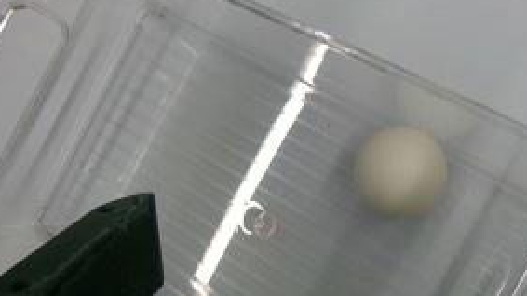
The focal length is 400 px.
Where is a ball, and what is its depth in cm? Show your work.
Position in the image: (401, 170)
Opposite edges: (354, 170), (445, 170)
Size in the image = 445 - 354 = 91 px
True size: about 4.0 cm
Distance from the camera = focal length * true size / size in the image = 400 * 4.0 / 91 = 17.6 cm
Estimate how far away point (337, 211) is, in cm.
20.7
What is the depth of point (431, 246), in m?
0.197
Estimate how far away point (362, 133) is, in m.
0.207
